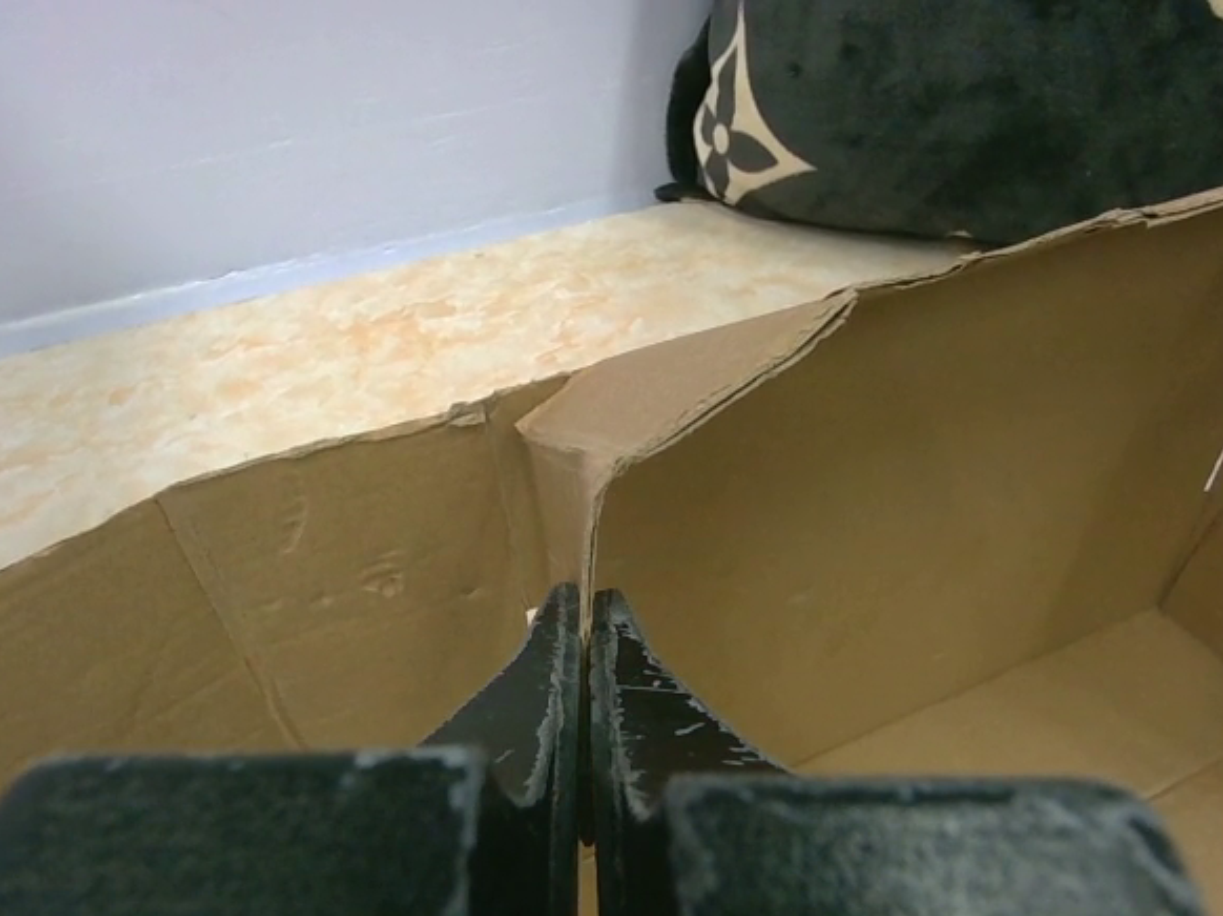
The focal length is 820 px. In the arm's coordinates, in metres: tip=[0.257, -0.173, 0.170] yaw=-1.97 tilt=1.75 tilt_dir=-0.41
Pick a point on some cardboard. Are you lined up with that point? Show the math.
Cardboard: at (925, 519)
Spot straight below the gripper: (597, 611)
Offset right in the image ~ 0.090 m
Offset up in the image ~ 0.076 m
Image right, in the arm's axes = (cos(yaw), sin(yaw)) = (cos(-1.97), sin(-1.97)) = (-0.389, -0.921)
Image up, in the arm's axes = (-sin(yaw), cos(yaw)) = (0.921, -0.389)
Move = offset right * image right + offset up * image up = 0.090 * (-0.389, -0.921) + 0.076 * (0.921, -0.389) = (0.035, -0.112) m
New position = tip + move = (0.257, -0.173) + (0.035, -0.112) = (0.292, -0.285) m
Length of the move = sqrt(0.035**2 + (-0.112)**2) = 0.117 m
Lined up (within 0.02 m)? 0.117 >= 0.02, so no
